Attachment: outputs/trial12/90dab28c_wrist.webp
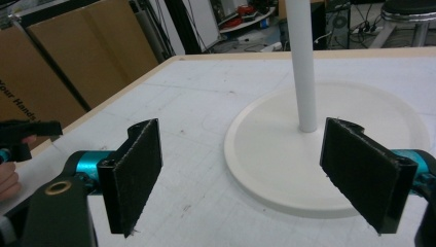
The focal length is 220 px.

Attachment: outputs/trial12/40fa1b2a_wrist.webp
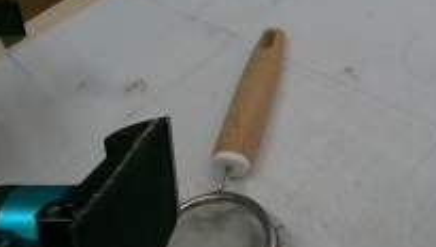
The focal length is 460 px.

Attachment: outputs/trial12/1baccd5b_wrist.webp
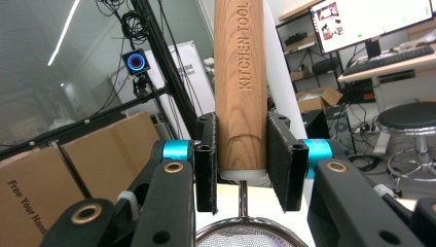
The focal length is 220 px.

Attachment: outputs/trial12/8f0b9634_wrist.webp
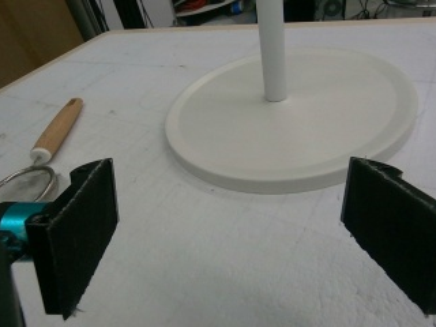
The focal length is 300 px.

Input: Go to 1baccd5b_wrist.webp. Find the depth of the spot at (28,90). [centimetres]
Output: 185
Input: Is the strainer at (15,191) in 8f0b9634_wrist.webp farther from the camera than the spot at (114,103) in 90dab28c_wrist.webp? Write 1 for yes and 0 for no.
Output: 0
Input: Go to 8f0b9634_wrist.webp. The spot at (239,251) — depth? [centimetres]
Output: 18
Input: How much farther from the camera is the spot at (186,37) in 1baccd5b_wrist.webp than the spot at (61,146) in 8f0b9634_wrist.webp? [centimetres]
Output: 263
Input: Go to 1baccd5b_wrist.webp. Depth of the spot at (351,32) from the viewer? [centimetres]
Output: 141
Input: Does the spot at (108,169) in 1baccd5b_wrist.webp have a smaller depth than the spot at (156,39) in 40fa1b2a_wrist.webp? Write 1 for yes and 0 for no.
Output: 0
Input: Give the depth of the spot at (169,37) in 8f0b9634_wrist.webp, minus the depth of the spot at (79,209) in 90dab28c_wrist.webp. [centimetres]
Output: 47
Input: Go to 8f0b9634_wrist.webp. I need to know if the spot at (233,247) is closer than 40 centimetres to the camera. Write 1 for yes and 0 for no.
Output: 1
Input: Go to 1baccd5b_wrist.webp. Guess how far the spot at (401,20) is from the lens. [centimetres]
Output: 126
